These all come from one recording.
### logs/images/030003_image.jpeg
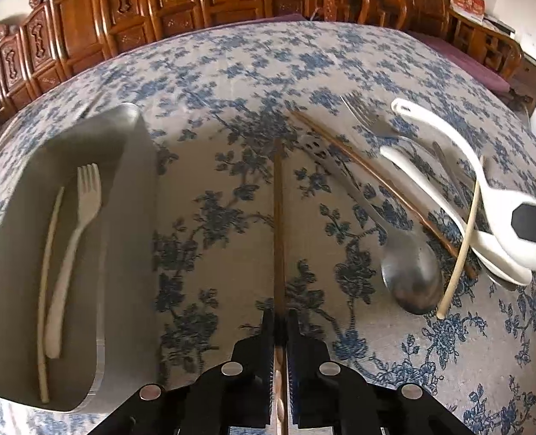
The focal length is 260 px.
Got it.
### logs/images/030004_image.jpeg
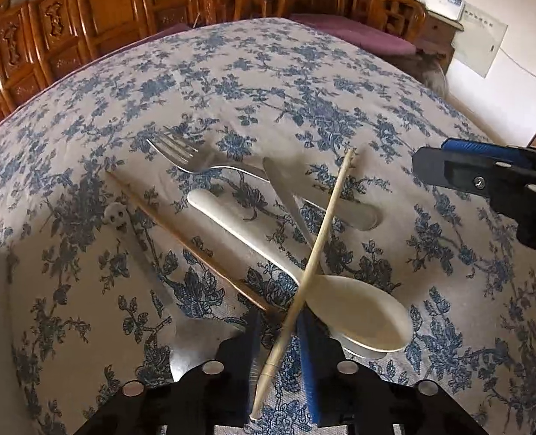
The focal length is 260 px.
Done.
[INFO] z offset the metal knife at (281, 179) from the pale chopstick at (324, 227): 0.03 meters.
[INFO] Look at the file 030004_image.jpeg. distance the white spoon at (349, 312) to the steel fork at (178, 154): 0.17 meters.
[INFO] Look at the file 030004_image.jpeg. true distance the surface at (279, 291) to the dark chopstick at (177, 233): 0.07 meters.
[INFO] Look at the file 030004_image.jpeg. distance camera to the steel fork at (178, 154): 0.20 meters.
